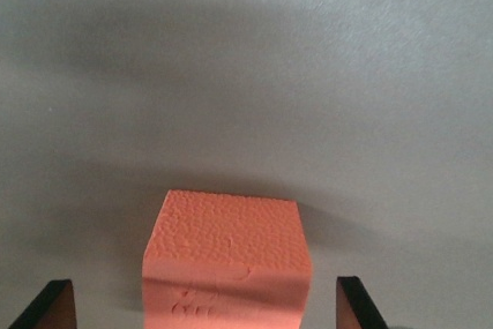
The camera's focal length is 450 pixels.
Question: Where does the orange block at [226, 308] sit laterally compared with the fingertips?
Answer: right: 0.7 cm

